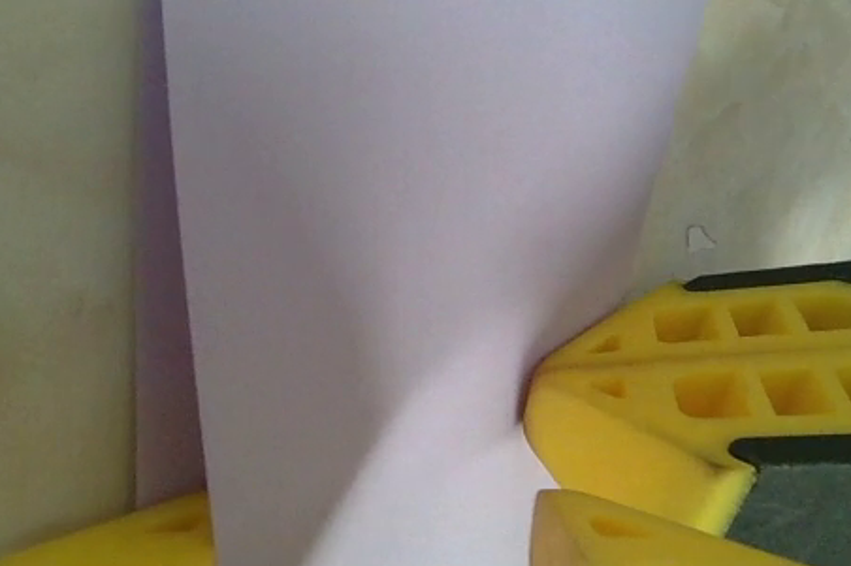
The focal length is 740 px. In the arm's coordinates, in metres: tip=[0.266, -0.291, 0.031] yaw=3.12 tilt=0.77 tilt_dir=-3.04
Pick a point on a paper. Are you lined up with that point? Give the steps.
Paper: pixel (422, 136)
Spot straight below the gripper: (330, 475)
Offset right in the picture ≈ 0.017 m
Offset up in the picture ≈ 0.044 m
Picture right, in the arm's axes = (cos(yaw), sin(yaw)) = (cos(3.12), sin(3.12)) = (-1.000, 0.022)
Picture up, in the arm's axes = (-sin(yaw), cos(yaw)) = (-0.022, -1.000)
Move = offset right * picture right + offset up * picture up = 0.017 * (-1.000, 0.022) + 0.044 * (-0.022, -1.000) = (-0.018, -0.044) m
Target = tip + move = (0.266, -0.291) + (-0.018, -0.044) = (0.248, -0.335) m
Distance to move = sqrt((-0.018)^2 + (-0.044)^2) = 0.048 m
Lined up (within 0.02 m)? 0.048 >= 0.02, so no
